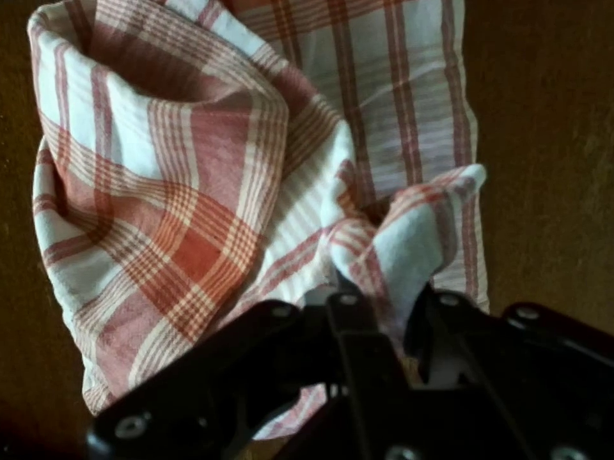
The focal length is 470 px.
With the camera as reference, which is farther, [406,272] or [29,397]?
[29,397]

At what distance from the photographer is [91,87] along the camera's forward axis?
8.05 inches

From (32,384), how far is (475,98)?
0.382 m

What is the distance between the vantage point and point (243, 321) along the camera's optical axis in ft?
0.377

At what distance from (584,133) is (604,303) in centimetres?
12.3

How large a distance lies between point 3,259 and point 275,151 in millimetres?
236

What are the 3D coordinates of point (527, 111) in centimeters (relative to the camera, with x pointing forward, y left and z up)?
(29.2, -13.3, 7.2)

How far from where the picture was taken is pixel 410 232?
14.3 centimetres

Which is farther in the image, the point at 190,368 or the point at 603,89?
the point at 603,89

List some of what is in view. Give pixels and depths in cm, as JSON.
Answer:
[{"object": "towel", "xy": [197, 253], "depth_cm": 22.8}]

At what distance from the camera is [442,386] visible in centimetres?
10.9

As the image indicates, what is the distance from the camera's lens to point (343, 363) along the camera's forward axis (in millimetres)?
95

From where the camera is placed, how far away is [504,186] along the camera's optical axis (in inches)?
12.15

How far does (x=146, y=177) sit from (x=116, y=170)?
0.015 meters

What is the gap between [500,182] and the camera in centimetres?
30.7

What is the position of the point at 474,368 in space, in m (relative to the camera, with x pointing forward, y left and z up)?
(0.095, -0.033, -0.028)

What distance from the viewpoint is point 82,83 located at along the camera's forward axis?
0.670ft

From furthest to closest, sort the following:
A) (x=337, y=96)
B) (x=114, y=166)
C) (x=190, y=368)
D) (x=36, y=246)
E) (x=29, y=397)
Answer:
(x=29, y=397) → (x=36, y=246) → (x=337, y=96) → (x=114, y=166) → (x=190, y=368)
